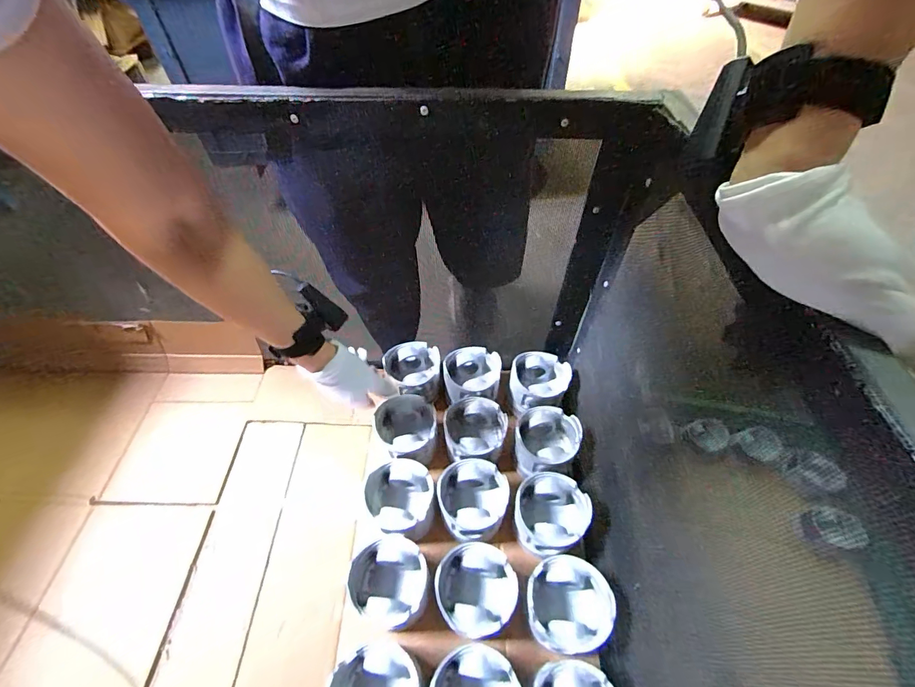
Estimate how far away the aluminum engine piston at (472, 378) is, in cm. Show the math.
Opposite edges: (442, 374), (501, 374)
Actual size ≈ 9.9 cm
Apparent size = 501 − 442 = 59 px
Focal length ≈ 400 px
Depth = focal length × actual size ÷ apparent size = 400 × 9.9 ÷ 59 = 67.1 cm
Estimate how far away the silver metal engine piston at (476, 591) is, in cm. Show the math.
Opposite edges: (476, 542), (476, 640)
Actual size ≈ 11.9 cm
Apparent size = 640 − 542 = 98 px
Depth = focal length × actual size ÷ apparent size = 400 × 11.9 ÷ 98 = 48.6 cm
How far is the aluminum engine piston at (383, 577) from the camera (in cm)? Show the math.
Opposite edges: (391, 534), (391, 631)
Actual size ≈ 12.2 cm
Apparent size = 631 − 534 = 97 px
Depth = focal length × actual size ÷ apparent size = 400 × 12.2 ÷ 97 = 50.3 cm
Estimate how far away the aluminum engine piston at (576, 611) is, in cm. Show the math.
Opposite edges: (571, 555), (571, 656)
Actual size ≈ 12.0 cm
Apparent size = 656 − 555 = 101 px
Depth = focal length × actual size ÷ apparent size = 400 × 12.0 ÷ 101 = 47.5 cm
